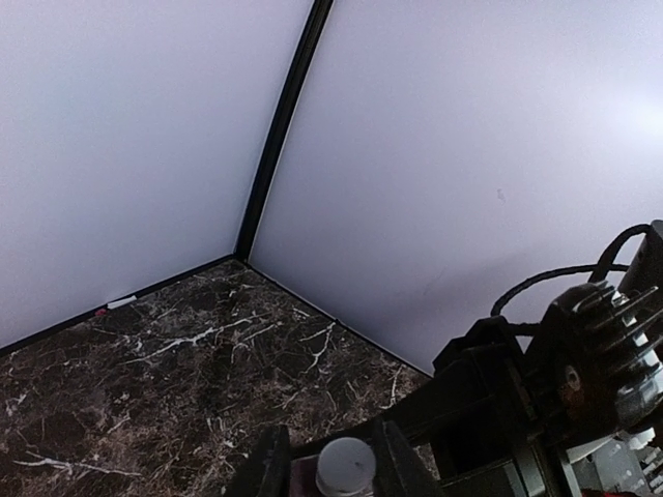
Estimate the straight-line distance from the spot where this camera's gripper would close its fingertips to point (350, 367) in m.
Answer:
0.59

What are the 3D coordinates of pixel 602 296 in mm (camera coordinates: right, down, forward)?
(63, 11, 63)

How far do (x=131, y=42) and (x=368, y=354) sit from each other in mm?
703

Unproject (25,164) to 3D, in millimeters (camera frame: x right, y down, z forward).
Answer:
(-394, -114, 346)

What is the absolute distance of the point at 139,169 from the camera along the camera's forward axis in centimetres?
53.6

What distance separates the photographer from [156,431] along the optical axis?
1.316ft

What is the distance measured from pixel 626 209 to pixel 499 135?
0.958 feet

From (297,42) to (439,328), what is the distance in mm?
716

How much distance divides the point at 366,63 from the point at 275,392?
66.3cm

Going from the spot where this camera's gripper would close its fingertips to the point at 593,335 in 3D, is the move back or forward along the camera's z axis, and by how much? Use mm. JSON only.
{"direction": "back", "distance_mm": 32}

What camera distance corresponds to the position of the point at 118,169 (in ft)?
1.63

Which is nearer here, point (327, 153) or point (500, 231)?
point (500, 231)

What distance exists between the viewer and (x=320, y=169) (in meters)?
0.79

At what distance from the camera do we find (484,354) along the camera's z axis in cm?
13.6

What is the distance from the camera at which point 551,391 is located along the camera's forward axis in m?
0.08

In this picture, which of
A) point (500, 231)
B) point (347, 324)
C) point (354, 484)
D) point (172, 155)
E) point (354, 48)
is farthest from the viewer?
point (347, 324)

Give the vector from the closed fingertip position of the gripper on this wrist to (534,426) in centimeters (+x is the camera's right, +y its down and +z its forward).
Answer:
(8.1, 1.6, 2.0)

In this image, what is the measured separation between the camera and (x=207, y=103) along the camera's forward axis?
0.60 m

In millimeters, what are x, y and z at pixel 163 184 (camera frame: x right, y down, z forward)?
(-293, -119, 601)

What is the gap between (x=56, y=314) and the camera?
0.48m

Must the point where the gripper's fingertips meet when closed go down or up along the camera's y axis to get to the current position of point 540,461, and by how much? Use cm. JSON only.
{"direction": "down", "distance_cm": 2.8}

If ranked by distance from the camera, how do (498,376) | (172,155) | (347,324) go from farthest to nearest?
(347,324)
(172,155)
(498,376)

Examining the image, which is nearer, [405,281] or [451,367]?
[451,367]

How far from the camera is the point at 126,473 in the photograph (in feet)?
1.08

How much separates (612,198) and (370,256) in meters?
0.53

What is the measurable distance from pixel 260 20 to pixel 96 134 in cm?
37.9

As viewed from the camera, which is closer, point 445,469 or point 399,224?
point 445,469
